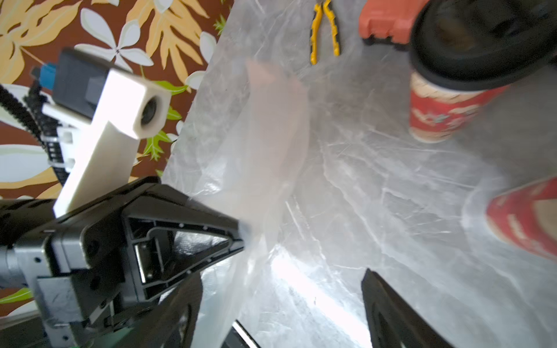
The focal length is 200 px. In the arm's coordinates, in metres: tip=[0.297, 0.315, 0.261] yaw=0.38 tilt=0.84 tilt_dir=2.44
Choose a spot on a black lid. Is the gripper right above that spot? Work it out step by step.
Black lid: pixel (480, 42)
Where the gripper would land: (352, 246)
Gap right in the image ≈ 0.118 m
Gap up in the image ≈ 0.137 m
Image right, in the arm's axes = (cos(yaw), sin(yaw)) = (cos(0.38), sin(0.38)) = (0.929, 0.371)
Image up, in the arm's axes = (-sin(yaw), cos(yaw)) = (-0.371, 0.929)
Move = gap right * image right + gap up * image up = 0.118 * (0.929, 0.371) + 0.137 * (-0.371, 0.929) = (0.059, 0.171) m
Goal = tip + move = (0.297, 0.315) + (0.059, 0.171) = (0.356, 0.486) m
Length of the move = sqrt(0.059^2 + 0.171^2) = 0.181 m
Lined up (within 0.02 m)? 0.181 >= 0.02, so no
